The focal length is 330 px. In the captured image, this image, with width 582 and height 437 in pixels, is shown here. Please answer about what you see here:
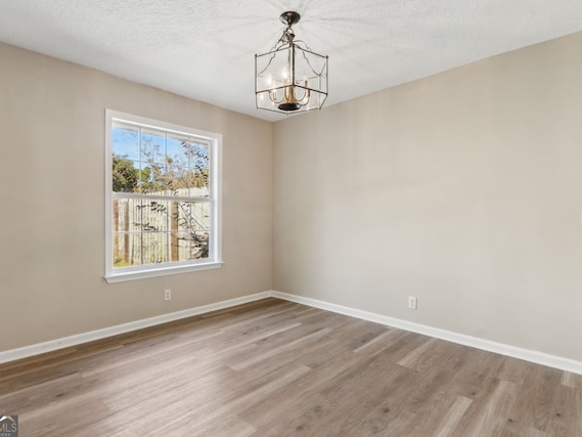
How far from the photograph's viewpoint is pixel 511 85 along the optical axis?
9.62 feet

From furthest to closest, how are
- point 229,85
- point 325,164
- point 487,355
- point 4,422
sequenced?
point 325,164 → point 229,85 → point 487,355 → point 4,422

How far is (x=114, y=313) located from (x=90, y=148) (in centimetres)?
166

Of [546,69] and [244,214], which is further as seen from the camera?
[244,214]

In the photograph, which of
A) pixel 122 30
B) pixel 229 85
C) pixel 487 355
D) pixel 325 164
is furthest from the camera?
pixel 325 164

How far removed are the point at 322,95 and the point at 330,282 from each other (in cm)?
233

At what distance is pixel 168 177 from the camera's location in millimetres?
3823

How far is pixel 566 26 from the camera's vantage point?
255cm

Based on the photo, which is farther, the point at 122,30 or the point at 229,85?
the point at 229,85

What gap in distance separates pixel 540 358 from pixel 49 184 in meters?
4.48

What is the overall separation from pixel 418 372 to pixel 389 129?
8.09ft

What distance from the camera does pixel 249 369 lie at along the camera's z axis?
2602 millimetres

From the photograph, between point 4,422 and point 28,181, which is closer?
point 4,422

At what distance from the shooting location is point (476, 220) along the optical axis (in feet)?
10.3

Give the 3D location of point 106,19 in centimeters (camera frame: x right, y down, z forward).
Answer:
(-134, -144, 234)

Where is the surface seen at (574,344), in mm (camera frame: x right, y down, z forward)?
(2226, 990, 2658)

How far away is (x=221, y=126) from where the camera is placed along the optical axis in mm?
4269

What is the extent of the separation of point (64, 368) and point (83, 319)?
0.61m

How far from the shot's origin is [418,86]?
3496 mm

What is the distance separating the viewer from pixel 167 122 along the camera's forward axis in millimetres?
3710

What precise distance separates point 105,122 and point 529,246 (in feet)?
13.3

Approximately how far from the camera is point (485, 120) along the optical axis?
3077mm

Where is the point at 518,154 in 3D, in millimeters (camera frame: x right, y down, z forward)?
(1958, -557, 2901)
